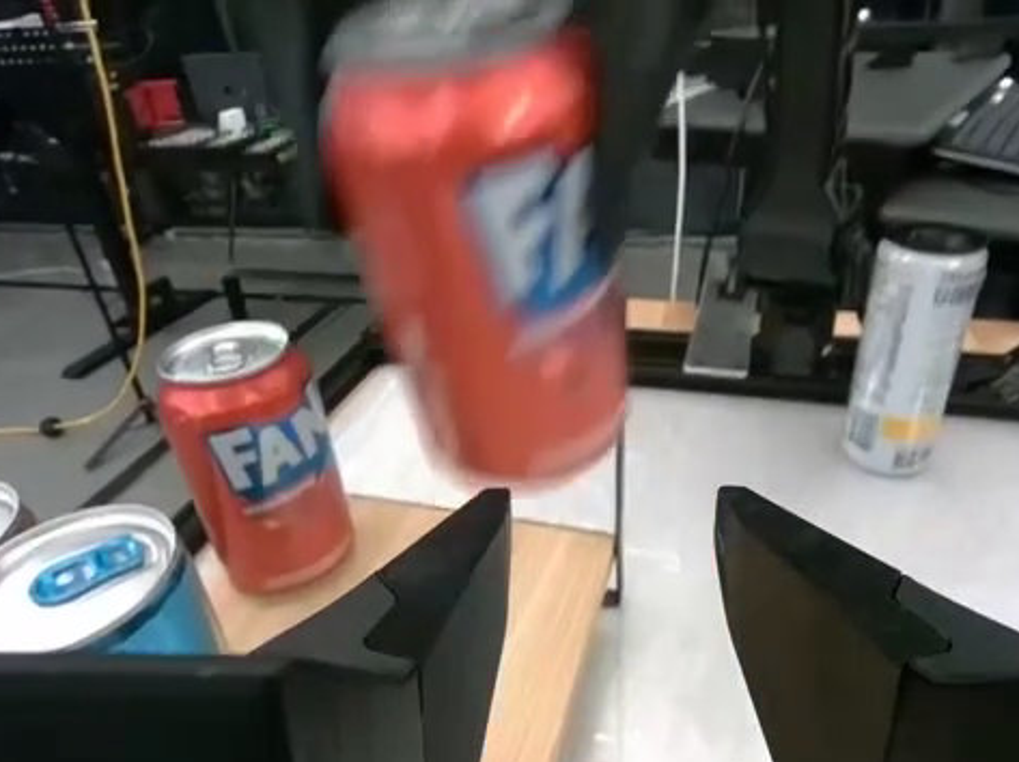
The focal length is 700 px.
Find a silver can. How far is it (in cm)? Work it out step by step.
Location: (910, 345)
Edge pixels: (885, 475), (938, 227)
Size in the image = √((938 − 885)² + (475 − 227)²) = 254 px
True size ≈ 15.5 cm
Depth = focal length × true size ÷ size in the image = 700 × 15.5 ÷ 254 = 42.7 cm
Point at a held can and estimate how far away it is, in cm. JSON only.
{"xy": [475, 240], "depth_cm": 14.6}
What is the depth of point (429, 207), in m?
0.145
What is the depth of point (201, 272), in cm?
305.3
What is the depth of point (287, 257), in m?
3.097
